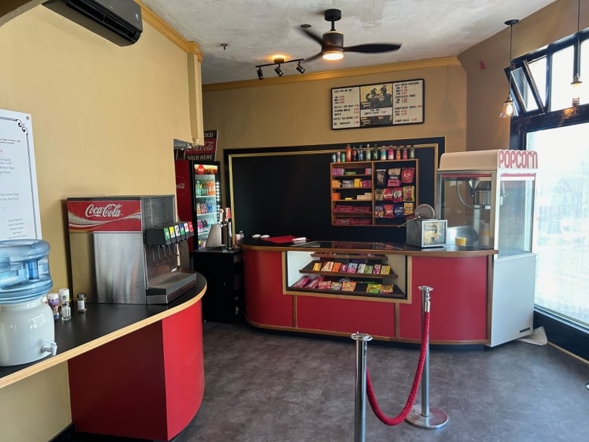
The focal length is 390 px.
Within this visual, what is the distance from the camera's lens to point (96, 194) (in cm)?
322

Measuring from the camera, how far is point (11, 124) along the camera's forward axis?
2.39m

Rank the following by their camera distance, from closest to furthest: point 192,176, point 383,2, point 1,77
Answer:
point 1,77 < point 383,2 < point 192,176

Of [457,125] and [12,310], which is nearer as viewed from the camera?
[12,310]

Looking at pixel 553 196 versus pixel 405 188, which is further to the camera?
pixel 405 188

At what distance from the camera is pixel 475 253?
4.07 meters

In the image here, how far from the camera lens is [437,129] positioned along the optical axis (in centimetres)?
624

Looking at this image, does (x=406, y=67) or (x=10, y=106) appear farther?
(x=406, y=67)

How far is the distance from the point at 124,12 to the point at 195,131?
8.58 feet

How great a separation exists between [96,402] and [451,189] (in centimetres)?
436

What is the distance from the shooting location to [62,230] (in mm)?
2805

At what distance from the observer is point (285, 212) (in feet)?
23.3

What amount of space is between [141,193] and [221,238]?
5.71 feet

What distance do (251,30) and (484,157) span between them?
3105 millimetres

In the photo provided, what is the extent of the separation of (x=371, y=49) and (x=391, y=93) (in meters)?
2.14

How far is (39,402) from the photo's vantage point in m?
2.58

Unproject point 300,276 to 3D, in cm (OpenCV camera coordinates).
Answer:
(7, 68, 475)

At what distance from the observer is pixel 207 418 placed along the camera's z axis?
120 inches

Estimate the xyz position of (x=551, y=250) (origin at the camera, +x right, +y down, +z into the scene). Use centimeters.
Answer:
(296, 34, 451)

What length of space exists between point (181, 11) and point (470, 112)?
4335mm

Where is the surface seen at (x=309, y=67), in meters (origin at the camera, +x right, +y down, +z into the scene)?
(0.25, -2.50, 6.39)

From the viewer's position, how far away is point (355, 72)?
256 inches

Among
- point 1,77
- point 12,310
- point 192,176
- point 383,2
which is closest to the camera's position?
point 12,310
